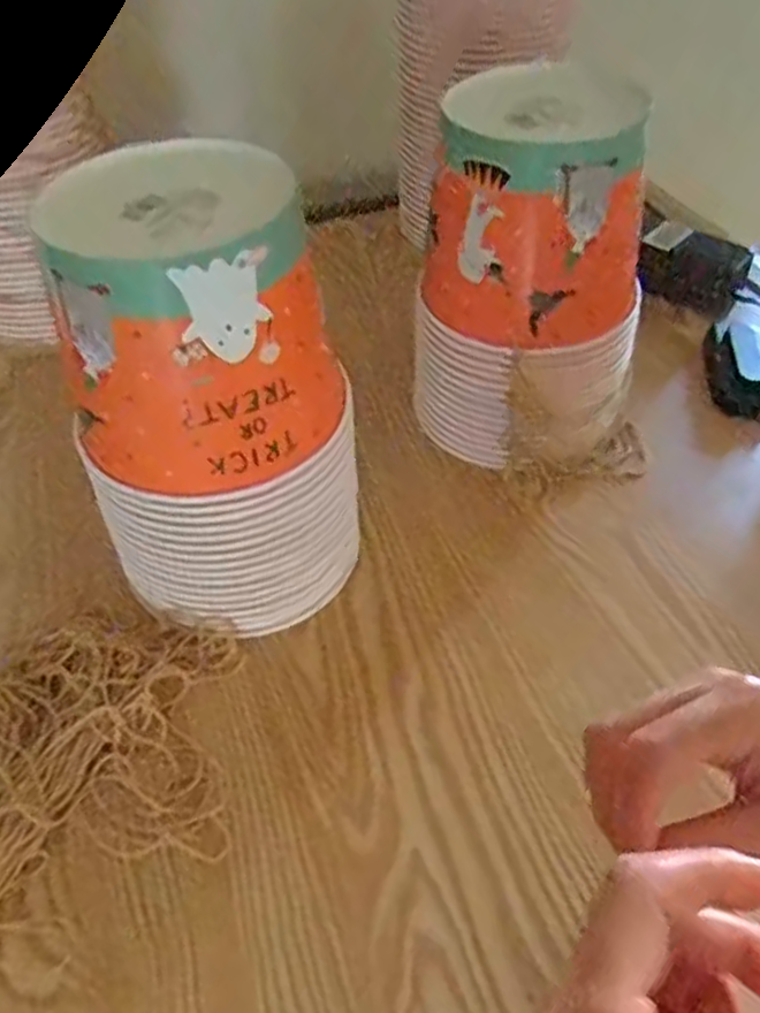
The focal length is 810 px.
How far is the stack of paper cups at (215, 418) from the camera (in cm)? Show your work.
Edge pixels: (144, 141), (268, 634)
Actual size ≈ 29.3 cm
Apparent size = √((268 − 144)² + (634 − 141)²) = 508 px
Distance = focal length × actual size ÷ apparent size = 810 × 29.3 ÷ 508 = 46.7 cm
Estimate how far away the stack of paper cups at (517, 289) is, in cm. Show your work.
Edge pixels: (545, 62), (499, 470)
Actual size ≈ 29.4 cm
Apparent size = √((545 − 499)² + (470 − 62)²) = 411 px
Distance = focal length × actual size ÷ apparent size = 810 × 29.4 ÷ 411 = 57.9 cm
